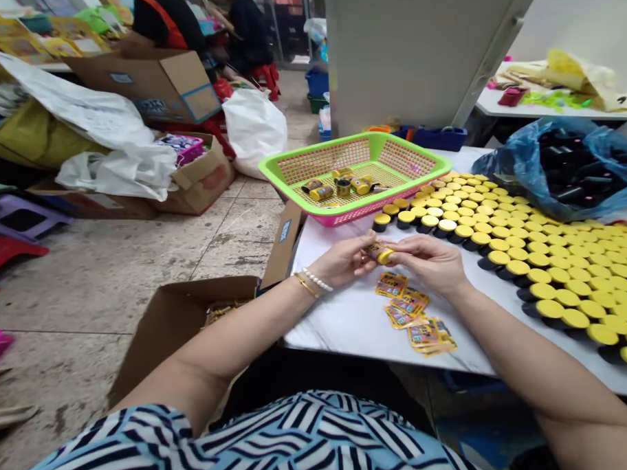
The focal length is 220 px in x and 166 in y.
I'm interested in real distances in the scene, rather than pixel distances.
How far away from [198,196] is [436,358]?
1.508m

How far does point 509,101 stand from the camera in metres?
0.792

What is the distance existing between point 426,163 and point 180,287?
98.3 cm

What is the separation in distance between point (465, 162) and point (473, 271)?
45.2 cm

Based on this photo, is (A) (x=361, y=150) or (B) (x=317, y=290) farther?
(A) (x=361, y=150)

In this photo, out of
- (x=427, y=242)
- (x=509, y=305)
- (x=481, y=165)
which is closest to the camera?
(x=427, y=242)

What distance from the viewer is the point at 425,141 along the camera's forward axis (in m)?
0.664

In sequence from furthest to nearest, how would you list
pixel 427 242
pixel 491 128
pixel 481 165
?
1. pixel 491 128
2. pixel 481 165
3. pixel 427 242

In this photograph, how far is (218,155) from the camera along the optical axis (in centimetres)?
147.6

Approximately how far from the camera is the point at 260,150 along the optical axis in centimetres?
153.2

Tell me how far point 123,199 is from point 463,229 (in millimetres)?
1699

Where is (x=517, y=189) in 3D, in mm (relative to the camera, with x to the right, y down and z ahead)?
(435, -131, 418)

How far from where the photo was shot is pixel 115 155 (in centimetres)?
132.5

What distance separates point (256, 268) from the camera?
3.924 ft

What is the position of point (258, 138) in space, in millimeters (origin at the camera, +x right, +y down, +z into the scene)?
(-339, -815, 1509)

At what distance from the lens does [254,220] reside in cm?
144.0

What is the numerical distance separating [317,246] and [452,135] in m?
0.628

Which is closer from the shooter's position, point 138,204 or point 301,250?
point 301,250

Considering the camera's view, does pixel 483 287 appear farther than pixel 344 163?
No

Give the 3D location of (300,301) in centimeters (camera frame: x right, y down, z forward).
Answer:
(-1.6, 12.0, 30.9)

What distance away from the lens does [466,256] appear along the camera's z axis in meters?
0.382

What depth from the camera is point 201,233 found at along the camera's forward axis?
1.417 m

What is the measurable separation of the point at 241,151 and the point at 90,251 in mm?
1189
